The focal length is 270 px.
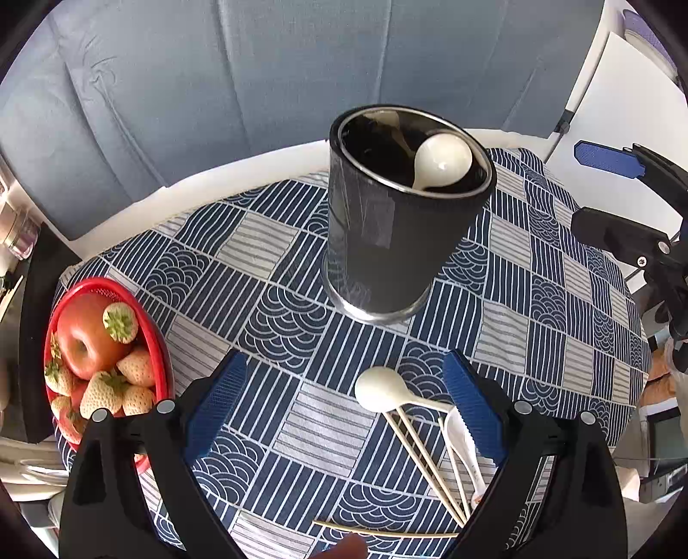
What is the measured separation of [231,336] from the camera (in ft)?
0.777

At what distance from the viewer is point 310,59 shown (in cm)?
24.1

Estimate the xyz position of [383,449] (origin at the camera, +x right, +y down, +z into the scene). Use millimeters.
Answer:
(36, 149, 197)

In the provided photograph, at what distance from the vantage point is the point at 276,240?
289mm

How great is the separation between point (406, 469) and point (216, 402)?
194 millimetres

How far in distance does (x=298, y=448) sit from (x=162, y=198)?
0.383 m

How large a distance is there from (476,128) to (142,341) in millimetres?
636

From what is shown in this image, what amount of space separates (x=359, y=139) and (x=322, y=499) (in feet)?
0.962

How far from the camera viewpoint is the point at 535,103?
1.260 feet

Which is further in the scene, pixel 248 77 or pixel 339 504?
pixel 248 77

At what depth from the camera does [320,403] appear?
214 mm

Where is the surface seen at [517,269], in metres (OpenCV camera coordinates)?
(0.230, -0.013, 0.295)

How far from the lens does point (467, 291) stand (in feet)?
0.892

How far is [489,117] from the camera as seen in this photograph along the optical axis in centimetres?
41.4

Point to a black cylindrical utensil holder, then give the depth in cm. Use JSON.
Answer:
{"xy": [387, 232], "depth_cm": 14.4}

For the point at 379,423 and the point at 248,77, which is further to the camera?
the point at 248,77

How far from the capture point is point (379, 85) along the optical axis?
1.001ft

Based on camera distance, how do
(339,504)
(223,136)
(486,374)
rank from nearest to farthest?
(339,504)
(486,374)
(223,136)

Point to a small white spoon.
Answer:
(462, 434)

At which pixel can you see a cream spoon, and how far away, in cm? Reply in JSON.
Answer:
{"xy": [443, 161], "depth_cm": 16.2}
